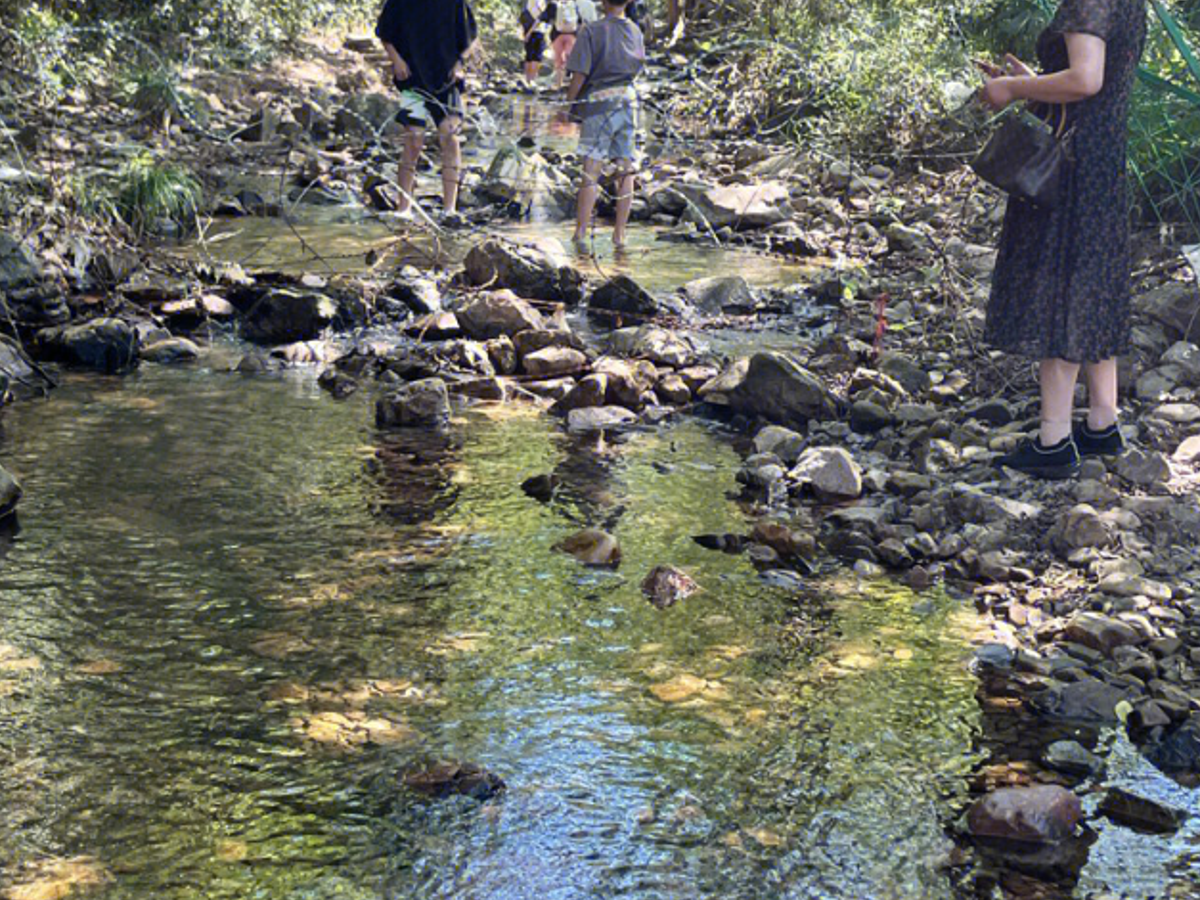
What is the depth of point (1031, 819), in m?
3.96
